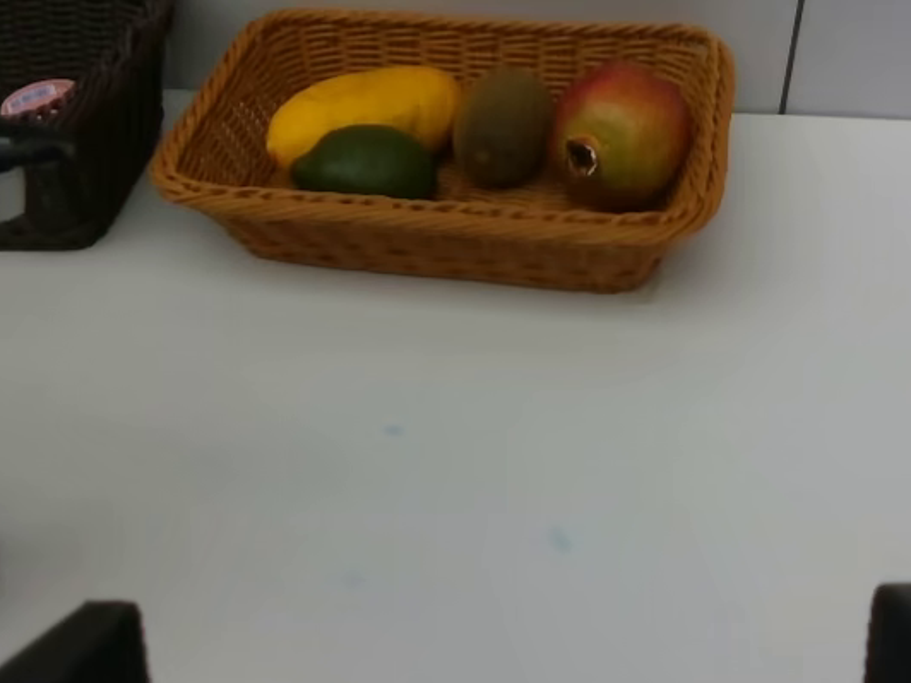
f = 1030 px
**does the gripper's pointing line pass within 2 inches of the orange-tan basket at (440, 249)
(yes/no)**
no

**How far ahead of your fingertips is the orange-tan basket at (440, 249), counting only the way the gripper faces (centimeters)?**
43.3 centimeters

